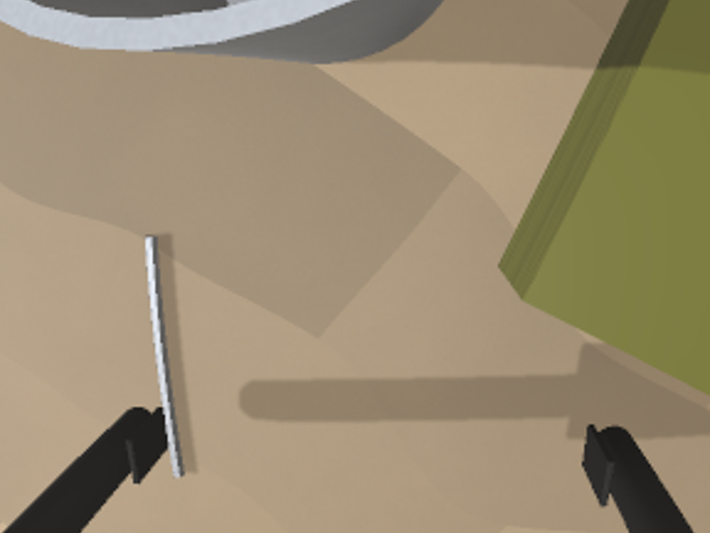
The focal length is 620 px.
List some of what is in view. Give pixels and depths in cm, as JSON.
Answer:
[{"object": "block", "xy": [689, 171], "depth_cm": 8.4}]

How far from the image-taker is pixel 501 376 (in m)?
0.129

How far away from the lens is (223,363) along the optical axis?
0.136 meters

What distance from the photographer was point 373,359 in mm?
132

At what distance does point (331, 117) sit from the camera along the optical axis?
0.412 ft

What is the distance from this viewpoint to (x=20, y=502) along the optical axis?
15.1 cm

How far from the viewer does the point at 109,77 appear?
130 millimetres

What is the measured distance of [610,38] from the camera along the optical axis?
0.116 m
